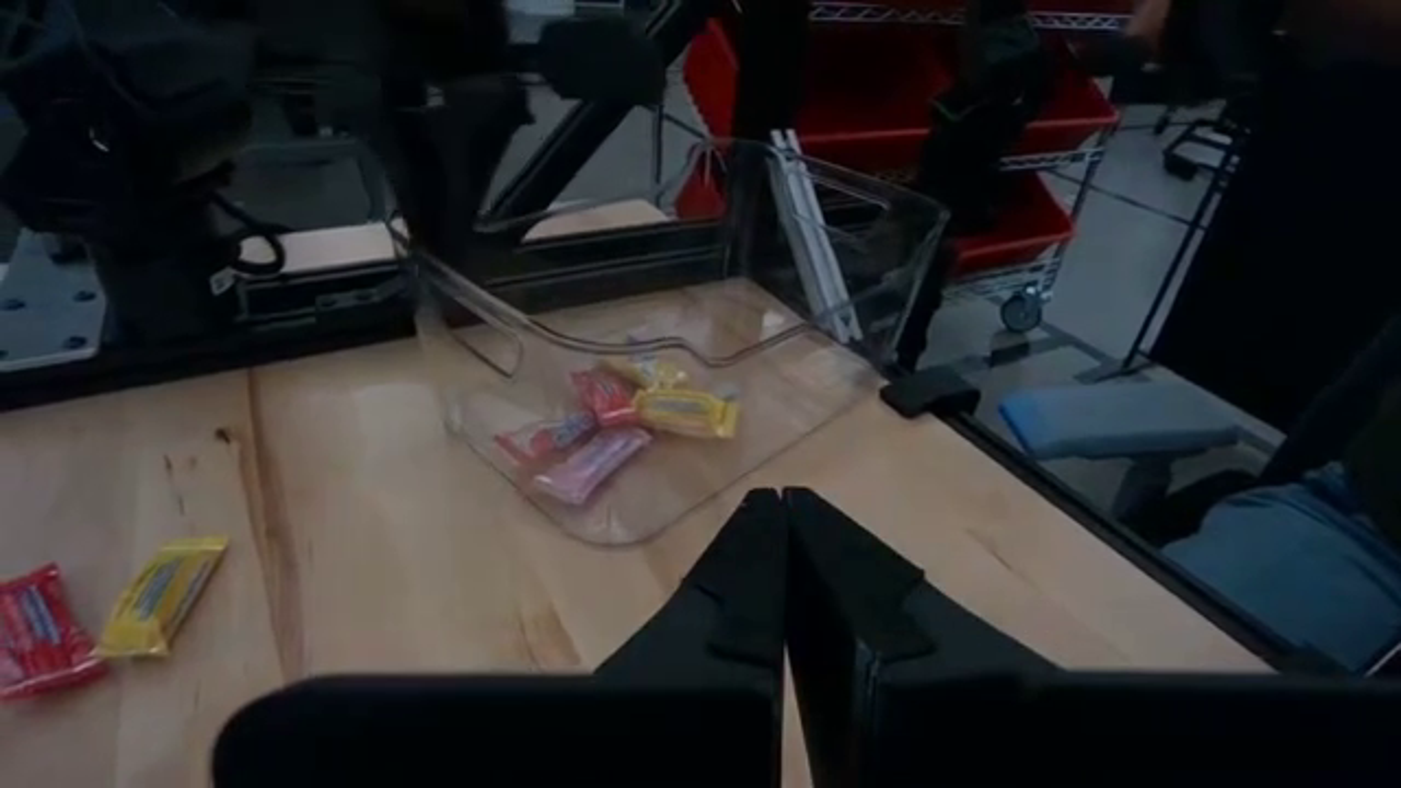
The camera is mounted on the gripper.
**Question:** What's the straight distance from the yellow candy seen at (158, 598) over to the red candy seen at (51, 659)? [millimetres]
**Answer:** 31 mm

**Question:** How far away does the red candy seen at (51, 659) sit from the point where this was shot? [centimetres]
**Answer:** 23.1 cm

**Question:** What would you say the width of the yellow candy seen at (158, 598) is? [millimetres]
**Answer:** 22 mm

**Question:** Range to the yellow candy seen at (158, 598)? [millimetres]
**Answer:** 251 mm

